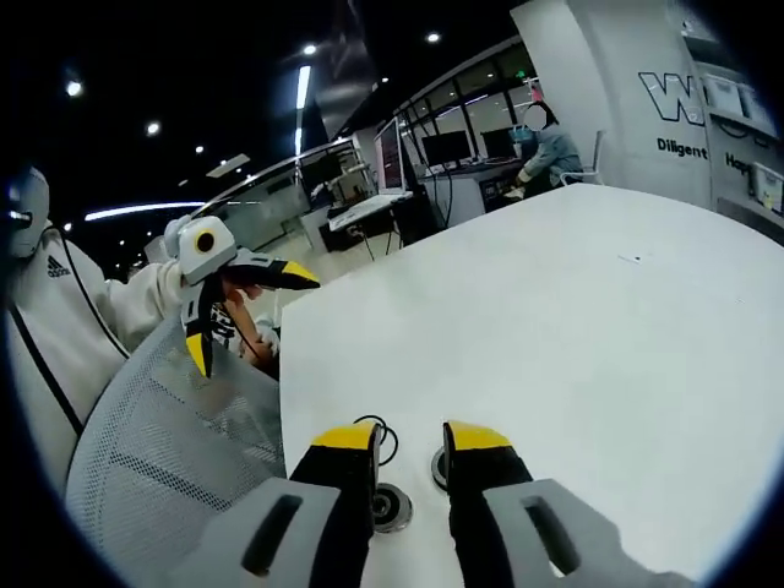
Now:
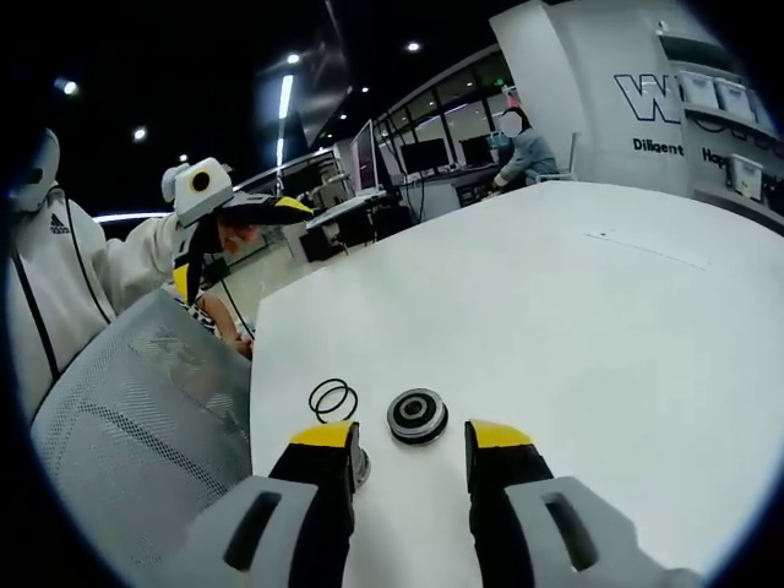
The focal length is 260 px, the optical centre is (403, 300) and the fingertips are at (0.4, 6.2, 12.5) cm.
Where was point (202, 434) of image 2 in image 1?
[235, 469]
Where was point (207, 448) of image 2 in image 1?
[240, 480]
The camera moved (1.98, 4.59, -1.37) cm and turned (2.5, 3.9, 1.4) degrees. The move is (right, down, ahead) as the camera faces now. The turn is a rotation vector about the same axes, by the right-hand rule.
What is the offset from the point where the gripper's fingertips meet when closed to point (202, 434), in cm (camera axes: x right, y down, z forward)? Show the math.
Same point in image 1: (235, 469)
Lens distortion: too large to triangulate
Depth by eye ≈ 17.7 cm
Right of the camera ≈ -20.3 cm
Down from the camera ≈ 13.5 cm
From the fingertips = (right, down, depth) - fingertips = (-20.3, 13.5, 17.7) - (0.4, 6.2, 12.5) = (-20.7, 7.3, 5.2) cm
Between the fingers? no
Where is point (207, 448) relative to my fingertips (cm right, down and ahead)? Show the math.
Same point in image 1: (240, 480)
Lens distortion: too large to triangulate
Depth by eye ≈ 16.8 cm
Right of the camera ≈ -19.2 cm
Down from the camera ≈ 14.6 cm
From the fingertips = (right, down, depth) - fingertips = (-19.2, 14.6, 16.8) - (0.4, 6.2, 12.5) = (-19.6, 8.4, 4.3) cm
Between the fingers? no
